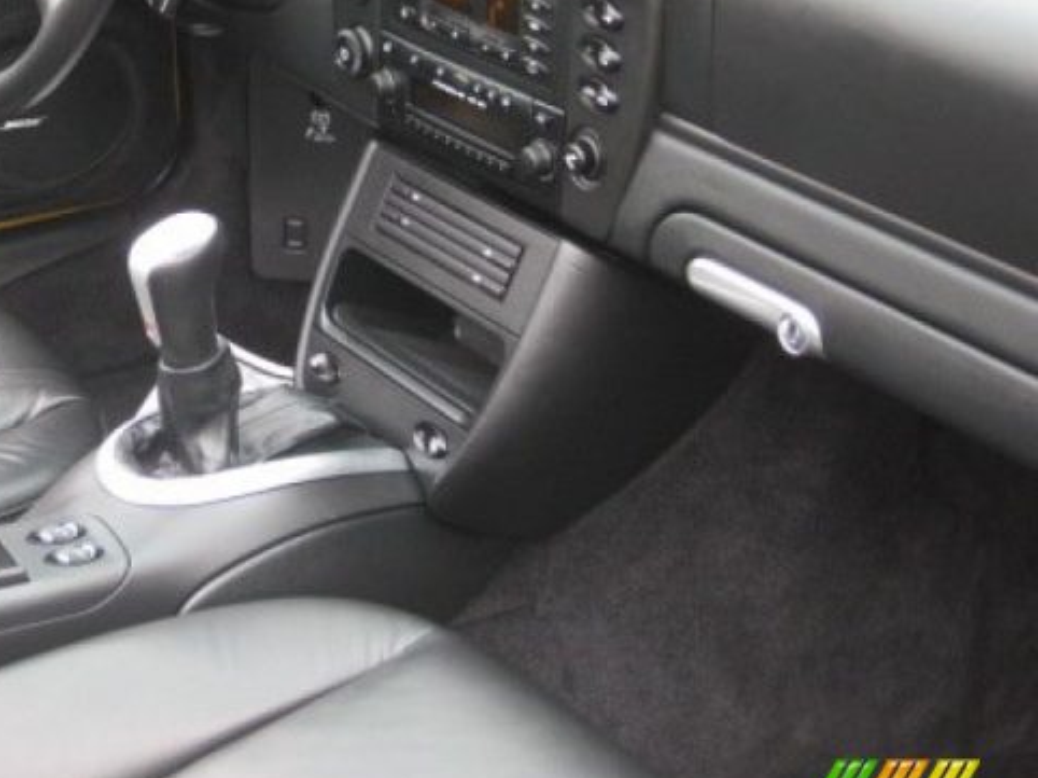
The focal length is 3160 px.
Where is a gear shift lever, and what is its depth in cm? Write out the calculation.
Pixel: (188, 339)
Opposite edges: (171, 216), (207, 473)
Size in pixels = sqrt((207 - 171)**2 + (473 - 216)**2) = 260 px
Real size ~ 17.8 cm
Distance = focal length * real size / size in pixels = 3160 * 17.8 / 260 = 216.3 cm
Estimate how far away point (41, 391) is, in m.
2.327
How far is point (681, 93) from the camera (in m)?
2.019
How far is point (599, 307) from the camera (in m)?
2.169
